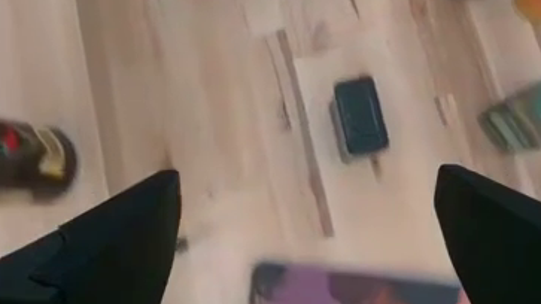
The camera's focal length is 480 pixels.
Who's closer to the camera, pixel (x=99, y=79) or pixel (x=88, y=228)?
pixel (x=88, y=228)
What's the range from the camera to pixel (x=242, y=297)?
approx. 17.1 inches
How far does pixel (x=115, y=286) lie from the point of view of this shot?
approx. 2.9 inches
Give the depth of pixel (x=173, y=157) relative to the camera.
approx. 17.8 inches
